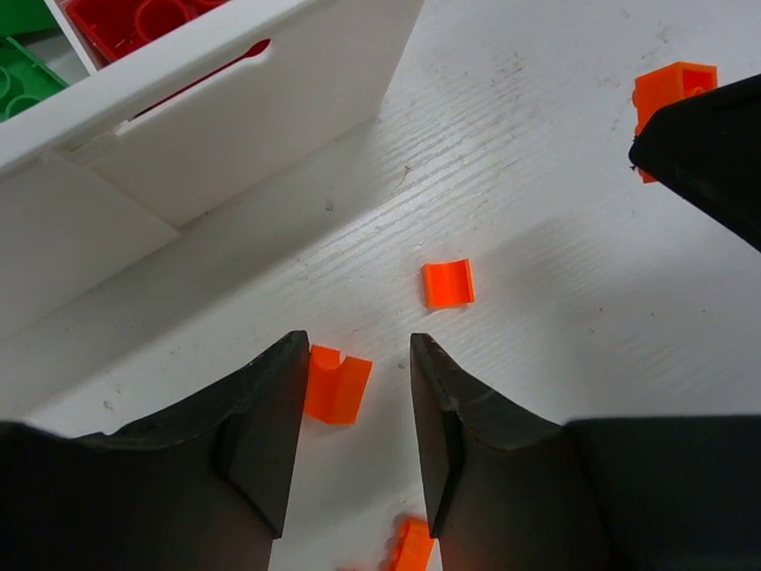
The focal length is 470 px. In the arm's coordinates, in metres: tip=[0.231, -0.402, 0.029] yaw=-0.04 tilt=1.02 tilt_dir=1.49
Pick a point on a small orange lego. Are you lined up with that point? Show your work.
Small orange lego: at (333, 383)
Going straight down, the gripper lands at: (363, 344)
Gap right in the image: about -0.010 m
Gap up in the image: about -0.013 m
Image right, in the arm's axes = (cos(yaw), sin(yaw)) = (cos(-0.04), sin(-0.04)) = (0.999, -0.040)
Image up, in the arm's axes = (-sin(yaw), cos(yaw)) = (0.040, 0.999)
Move = gap right * image right + gap up * image up = -0.010 * (0.999, -0.040) + (-0.013) * (0.040, 0.999) = (-0.011, -0.013) m
Target = tip + move = (0.231, -0.402) + (-0.011, -0.013) = (0.220, -0.415) m
Length of the move = sqrt((-0.011)^2 + (-0.013)^2) = 0.017 m
Lined up (within 0.02 m)? 0.017 < 0.02, so yes
